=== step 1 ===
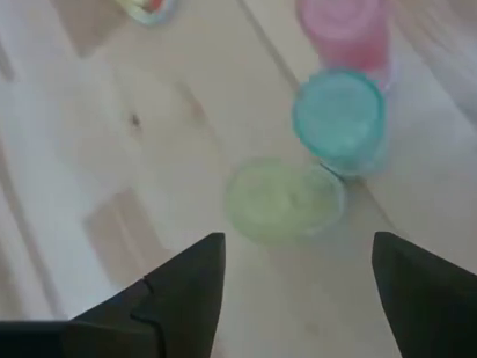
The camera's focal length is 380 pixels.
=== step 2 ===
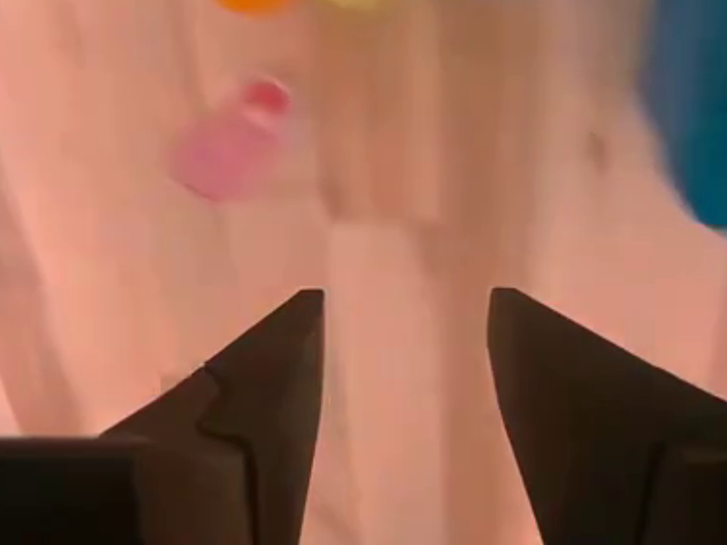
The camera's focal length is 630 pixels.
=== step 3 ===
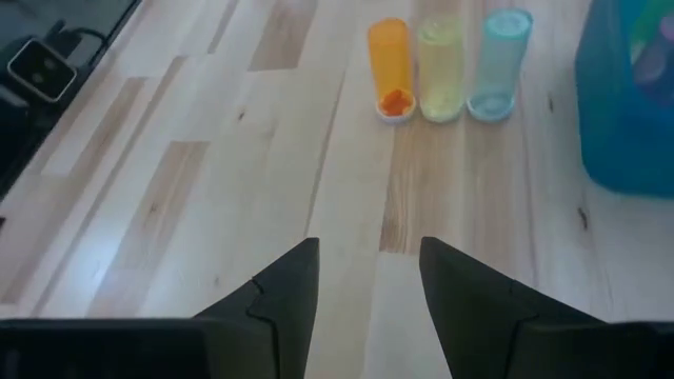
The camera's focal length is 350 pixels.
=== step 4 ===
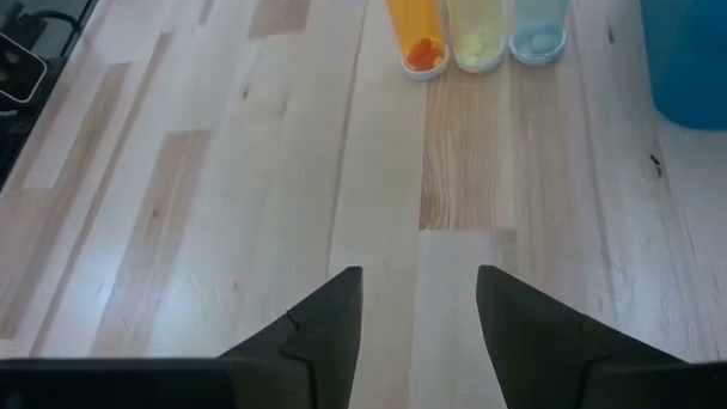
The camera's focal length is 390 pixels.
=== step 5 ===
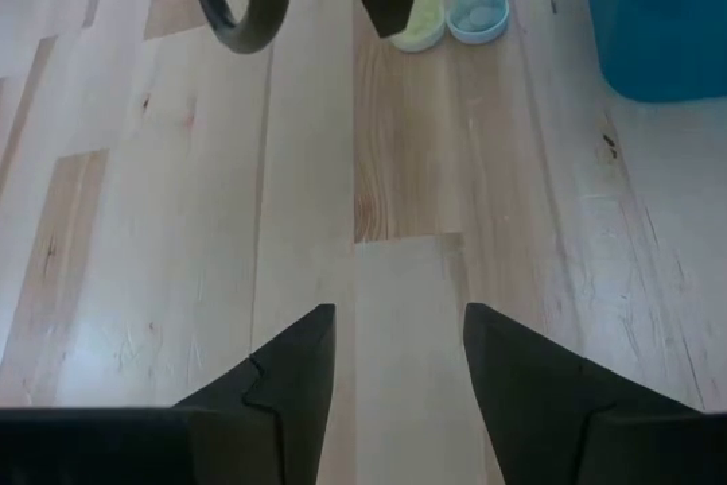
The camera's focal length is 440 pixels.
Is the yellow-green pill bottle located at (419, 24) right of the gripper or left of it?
right

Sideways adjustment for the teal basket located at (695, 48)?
right: 9.7 centimeters

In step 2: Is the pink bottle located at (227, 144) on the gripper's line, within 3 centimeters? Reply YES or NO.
NO

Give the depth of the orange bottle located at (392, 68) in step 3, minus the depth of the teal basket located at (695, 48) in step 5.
5.6 centimeters

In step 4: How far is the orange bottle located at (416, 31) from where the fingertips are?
14.0 centimeters

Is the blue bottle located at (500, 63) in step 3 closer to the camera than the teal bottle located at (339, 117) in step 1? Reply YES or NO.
NO

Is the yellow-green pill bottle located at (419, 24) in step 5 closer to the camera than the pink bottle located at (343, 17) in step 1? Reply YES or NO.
NO

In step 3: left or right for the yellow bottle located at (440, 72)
right

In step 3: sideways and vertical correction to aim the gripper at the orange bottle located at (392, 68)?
right: 2.0 centimeters, up: 5.3 centimeters

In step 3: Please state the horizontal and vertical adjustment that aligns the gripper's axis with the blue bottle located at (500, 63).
right: 7.4 centimeters, up: 5.6 centimeters

